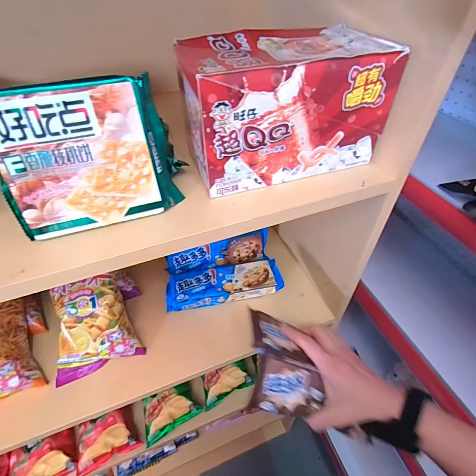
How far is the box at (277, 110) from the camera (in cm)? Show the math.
Opposite edges: (176, 59), (408, 59)
Real size ≈ 26.0 cm
Size in pixels = 408 − 176 = 232 px
Focal length ≈ 290 px
Distance from the camera = focal length × real size ÷ size in pixels = 290 × 26.0 ÷ 232 = 32.5 cm
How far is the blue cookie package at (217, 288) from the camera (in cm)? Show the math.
Opposite edges: (165, 296), (281, 275)
Real size ≈ 23.6 cm
Size in pixels = √((281 − 165)² + (296 − 275)²) = 118 px
Distance from the camera = focal length × real size ÷ size in pixels = 290 × 23.6 ÷ 118 = 58.0 cm
